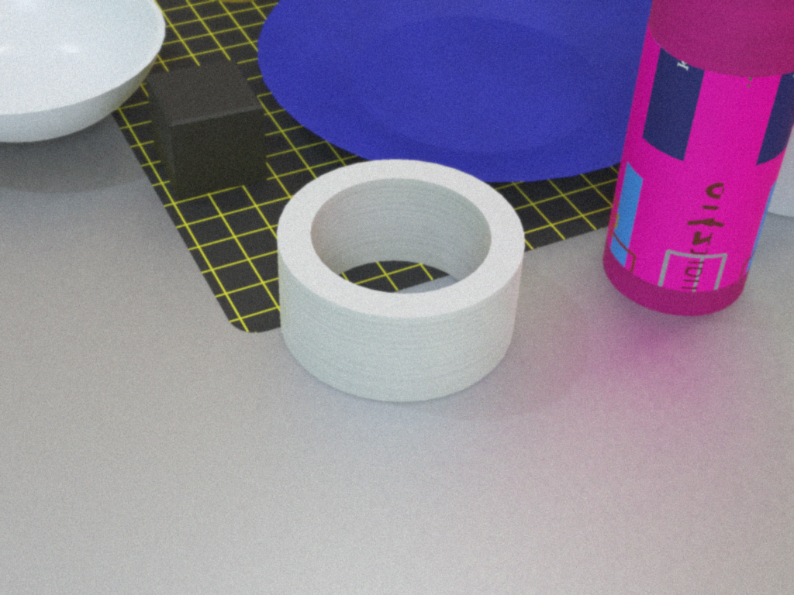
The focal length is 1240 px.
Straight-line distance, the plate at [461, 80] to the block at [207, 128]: 6.6 inches.
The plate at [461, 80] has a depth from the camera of 27.1 inches.
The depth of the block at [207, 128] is 23.0 inches.
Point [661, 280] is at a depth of 21.6 inches.
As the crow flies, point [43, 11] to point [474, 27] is 9.7 inches.
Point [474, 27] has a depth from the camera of 28.8 inches.
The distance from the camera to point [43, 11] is 27.2 inches.
